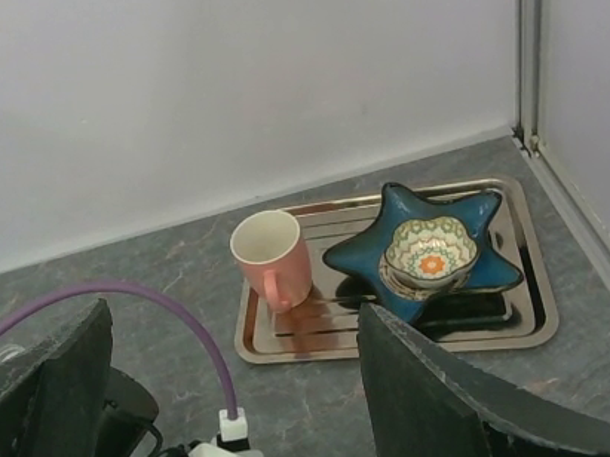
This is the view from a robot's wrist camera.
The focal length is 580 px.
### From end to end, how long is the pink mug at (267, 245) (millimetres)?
About 118 mm.

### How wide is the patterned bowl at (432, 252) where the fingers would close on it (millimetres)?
About 102 mm.

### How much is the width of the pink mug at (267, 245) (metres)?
About 0.08 m.

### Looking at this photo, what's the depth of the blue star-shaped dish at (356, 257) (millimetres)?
About 689 mm.

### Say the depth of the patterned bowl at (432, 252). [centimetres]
About 66 cm.

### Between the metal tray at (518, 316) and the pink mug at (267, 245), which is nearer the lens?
The metal tray.

